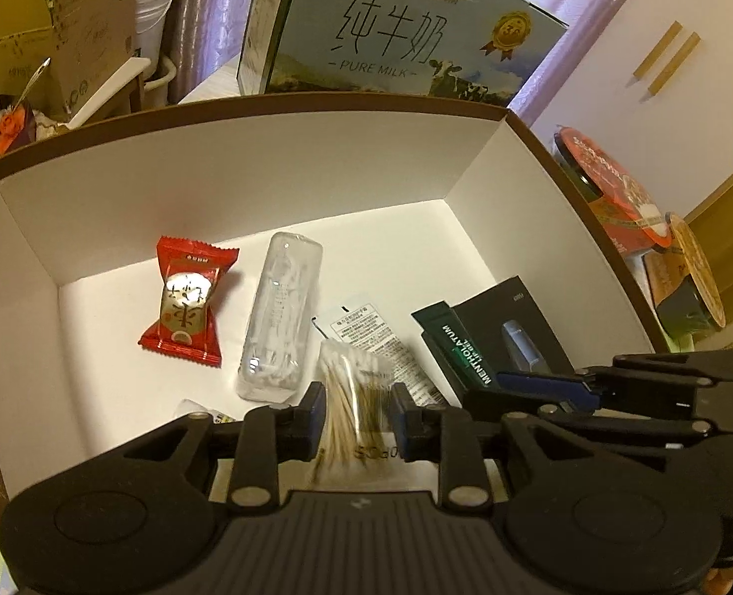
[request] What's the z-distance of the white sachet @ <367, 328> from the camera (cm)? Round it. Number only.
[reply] 25
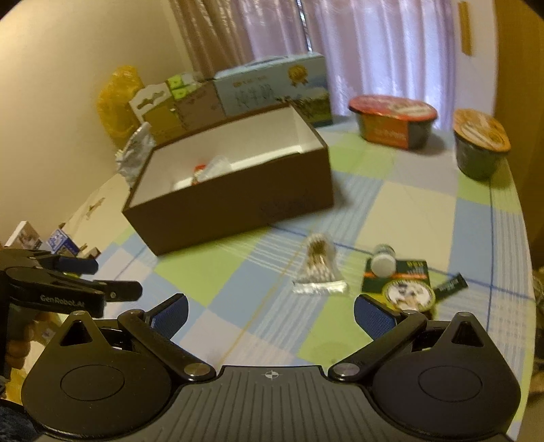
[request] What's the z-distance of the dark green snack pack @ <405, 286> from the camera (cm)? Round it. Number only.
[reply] 28
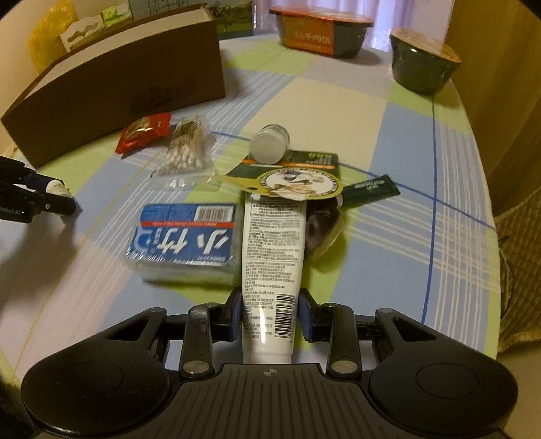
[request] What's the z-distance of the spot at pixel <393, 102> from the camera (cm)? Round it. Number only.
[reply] 31
